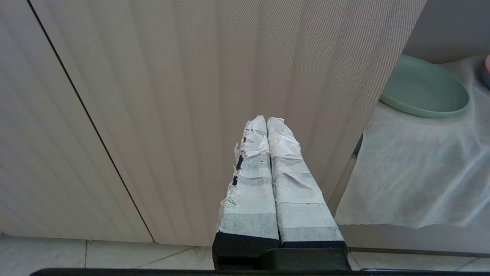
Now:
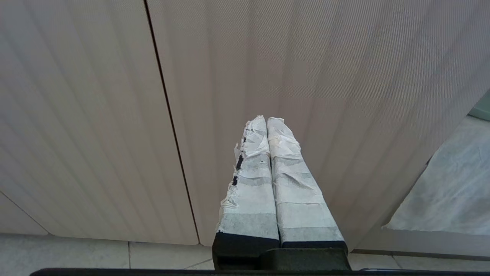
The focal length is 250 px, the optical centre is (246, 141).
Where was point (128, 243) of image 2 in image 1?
[86, 241]
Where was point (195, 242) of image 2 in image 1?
[149, 240]
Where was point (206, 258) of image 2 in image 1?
[163, 255]
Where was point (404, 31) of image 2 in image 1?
[285, 25]
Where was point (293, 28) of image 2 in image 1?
[175, 23]
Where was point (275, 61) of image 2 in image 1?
[168, 57]
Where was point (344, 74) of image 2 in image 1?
[240, 69]
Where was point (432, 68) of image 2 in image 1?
[325, 62]
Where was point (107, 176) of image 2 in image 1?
[42, 174]
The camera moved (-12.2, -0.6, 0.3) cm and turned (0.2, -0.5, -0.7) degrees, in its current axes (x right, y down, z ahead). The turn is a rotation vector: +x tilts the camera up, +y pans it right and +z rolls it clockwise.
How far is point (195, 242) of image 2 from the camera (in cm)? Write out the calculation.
Match in image 1: (149, 240)
Lens distortion: small
Corrected for the turn = (149, 240) rotated by (-0.2, 0.5, 0.7) degrees = (150, 239)
Disparity in x = 150 - 195 = -45 px
Pixels from centre = 150 - 246 = -96 px
Depth = (focal length × move right - pixels from centre × move ahead) / disparity = (250 × (-12.2) - (-96) × 0.3) / (-45) = (-3050 - (-28.8)) / (-45) = -3021.2 / (-45) = 67.1 cm
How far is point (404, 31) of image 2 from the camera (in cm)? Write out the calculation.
Match in image 1: (285, 25)
Lens distortion: small
Corrected for the turn = (285, 25) rotated by (-0.2, 0.5, 0.7) degrees = (289, 26)
Disparity in x = 289 - 404 = -115 px
Pixels from centre = 289 - 246 = 43 px
Depth = (focal length × move right - pixels from centre × move ahead) / disparity = (250 × (-12.2) - 43 × 0.3) / (-115) = (-3050 - 12.9) / (-115) = -3062.9 / (-115) = 26.6 cm
